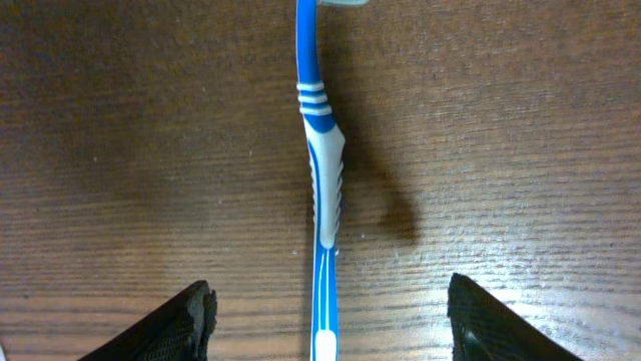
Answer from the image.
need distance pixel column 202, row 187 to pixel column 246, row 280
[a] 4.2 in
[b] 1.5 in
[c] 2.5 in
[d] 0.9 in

b

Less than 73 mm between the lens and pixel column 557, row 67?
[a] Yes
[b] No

b

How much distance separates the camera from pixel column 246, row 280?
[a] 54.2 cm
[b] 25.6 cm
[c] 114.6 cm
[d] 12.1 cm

d

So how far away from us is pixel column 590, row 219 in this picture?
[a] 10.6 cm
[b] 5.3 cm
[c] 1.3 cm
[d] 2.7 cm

a

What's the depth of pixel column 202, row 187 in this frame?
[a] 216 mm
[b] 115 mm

b

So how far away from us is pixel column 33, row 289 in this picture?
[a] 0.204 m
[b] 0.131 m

b

